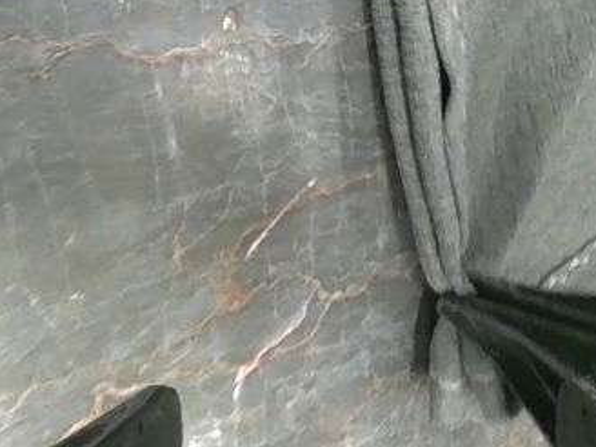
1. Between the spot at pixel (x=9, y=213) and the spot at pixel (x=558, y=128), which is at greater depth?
the spot at pixel (x=558, y=128)
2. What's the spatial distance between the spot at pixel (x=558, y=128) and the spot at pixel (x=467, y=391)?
about 4.8 inches
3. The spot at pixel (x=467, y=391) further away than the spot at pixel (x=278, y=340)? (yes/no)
yes
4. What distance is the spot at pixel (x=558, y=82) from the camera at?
about 12.8 inches
